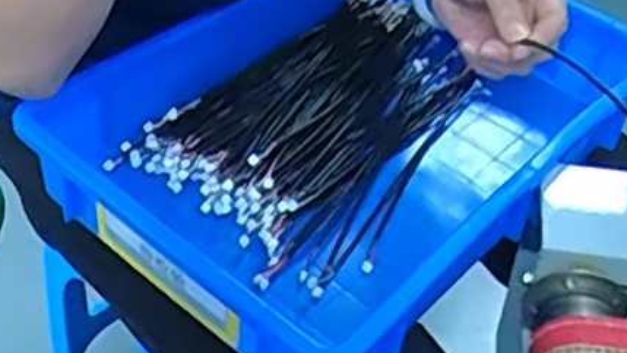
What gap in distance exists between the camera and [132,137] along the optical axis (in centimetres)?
68.0

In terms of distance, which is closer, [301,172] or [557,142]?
[557,142]

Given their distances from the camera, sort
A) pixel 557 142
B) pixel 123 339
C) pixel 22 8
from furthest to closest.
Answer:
pixel 123 339, pixel 557 142, pixel 22 8

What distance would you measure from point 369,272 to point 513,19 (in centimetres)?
19.3

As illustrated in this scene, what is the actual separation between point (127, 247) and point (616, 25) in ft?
1.396

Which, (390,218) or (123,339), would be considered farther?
(123,339)

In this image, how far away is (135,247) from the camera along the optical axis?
57.9cm

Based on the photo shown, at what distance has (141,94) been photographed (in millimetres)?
681

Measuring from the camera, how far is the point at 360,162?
69.1cm

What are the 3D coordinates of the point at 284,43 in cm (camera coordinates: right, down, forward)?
(-2.5, -11.5, 78.2)

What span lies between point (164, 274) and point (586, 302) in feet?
0.859

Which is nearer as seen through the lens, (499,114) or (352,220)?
(352,220)

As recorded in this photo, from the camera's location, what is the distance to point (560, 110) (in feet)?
2.581

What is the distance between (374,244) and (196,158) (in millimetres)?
143

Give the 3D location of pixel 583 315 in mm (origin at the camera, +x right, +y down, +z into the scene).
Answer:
(160, 83, 544)

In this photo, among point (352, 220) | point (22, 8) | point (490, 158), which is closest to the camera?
point (22, 8)

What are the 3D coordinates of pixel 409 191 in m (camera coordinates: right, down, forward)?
(0.074, 0.012, 0.696)

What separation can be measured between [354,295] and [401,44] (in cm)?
27.9

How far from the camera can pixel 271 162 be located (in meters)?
0.670

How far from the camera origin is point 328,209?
2.135 feet

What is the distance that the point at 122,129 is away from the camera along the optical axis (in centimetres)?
67.3

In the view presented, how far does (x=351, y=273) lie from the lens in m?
0.615
